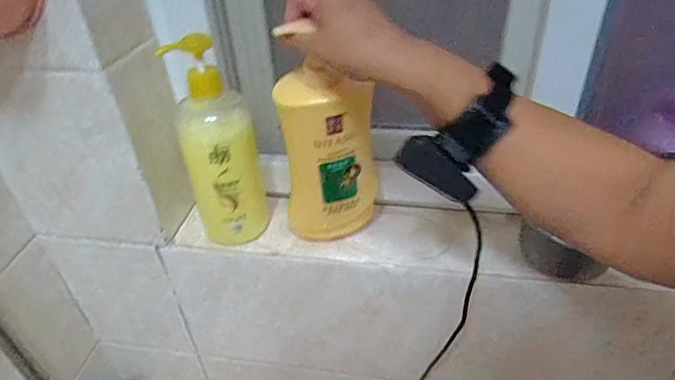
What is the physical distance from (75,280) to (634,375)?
0.737m

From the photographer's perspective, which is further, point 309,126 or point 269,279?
point 269,279

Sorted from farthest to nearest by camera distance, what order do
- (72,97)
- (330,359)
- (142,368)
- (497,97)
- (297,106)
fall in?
(142,368) > (330,359) > (72,97) > (297,106) > (497,97)

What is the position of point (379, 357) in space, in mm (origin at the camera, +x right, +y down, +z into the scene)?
(57, 227, 638)

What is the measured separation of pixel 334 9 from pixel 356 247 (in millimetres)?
286

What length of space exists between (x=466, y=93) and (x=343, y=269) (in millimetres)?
270

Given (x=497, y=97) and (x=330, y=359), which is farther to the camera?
(x=330, y=359)

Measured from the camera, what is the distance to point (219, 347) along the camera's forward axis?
27.29 inches

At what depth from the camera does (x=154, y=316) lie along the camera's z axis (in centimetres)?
67.2

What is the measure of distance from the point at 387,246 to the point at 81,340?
471mm

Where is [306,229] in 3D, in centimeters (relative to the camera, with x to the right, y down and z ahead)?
(-3.6, 4.6, 54.3)

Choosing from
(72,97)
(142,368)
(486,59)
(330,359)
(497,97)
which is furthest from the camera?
(142,368)

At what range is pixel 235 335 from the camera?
0.668 meters

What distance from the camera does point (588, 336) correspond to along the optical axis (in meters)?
0.554

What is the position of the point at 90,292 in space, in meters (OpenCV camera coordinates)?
(-0.348, 0.145, 0.666)

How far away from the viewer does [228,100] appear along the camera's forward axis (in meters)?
0.497

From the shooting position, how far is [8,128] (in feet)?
1.689

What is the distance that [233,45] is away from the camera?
1.835 feet

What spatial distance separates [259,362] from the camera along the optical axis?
0.696 meters

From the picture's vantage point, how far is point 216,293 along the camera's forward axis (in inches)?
24.51

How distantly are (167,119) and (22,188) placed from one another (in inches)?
7.63

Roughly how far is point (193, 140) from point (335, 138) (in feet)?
0.515

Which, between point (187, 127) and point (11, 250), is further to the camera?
point (11, 250)
